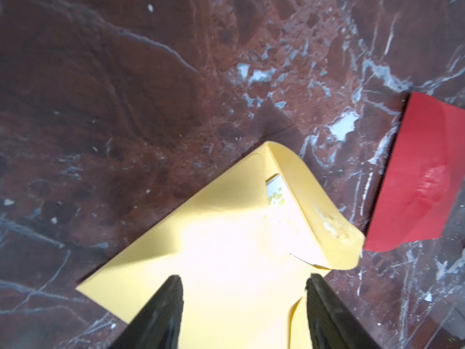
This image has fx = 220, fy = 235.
1. lateral offset of the red paper envelope near (441, 130) from the gripper fingers in centimeters?
right 12.4
2. Lateral offset, tool tip to the yellow envelope near (261, 230) in centimeters?
right 1.0
3. Along the viewing direction, how far away is the red paper envelope near (441, 130) in centimeters? Just the number.
13.5
